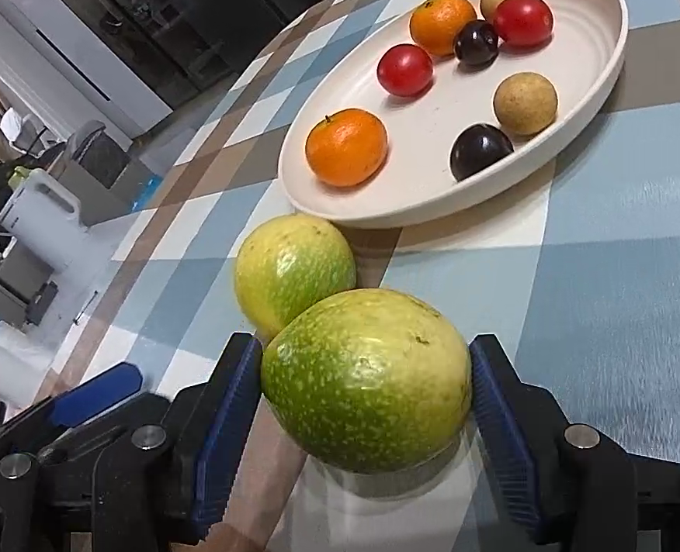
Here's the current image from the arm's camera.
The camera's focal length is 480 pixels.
Using depth, how far is the point at (298, 218) from the point at (240, 16)?
A) 4.077 m B) 2.226 m
B
Where along the depth axis is the point at (639, 278), counting from the camera?
A) 0.732 m B) 0.403 m C) 0.222 m D) 0.123 m
D
What's the depth of the point at (121, 451) in this frame?
A) 0.165 m B) 0.075 m
B
Give an estimate of the distance between the point at (629, 343) and the point at (137, 108).
A) 5.163 m B) 3.514 m
B
4 m — is the point at (137, 108) closer than that to the camera?
A) Yes B) No
A
Distance to the point at (240, 16) exceeds distance to the point at (629, 343) by how much?
A) 1.879 m B) 7.350 m C) 4.664 m D) 2.960 m
A
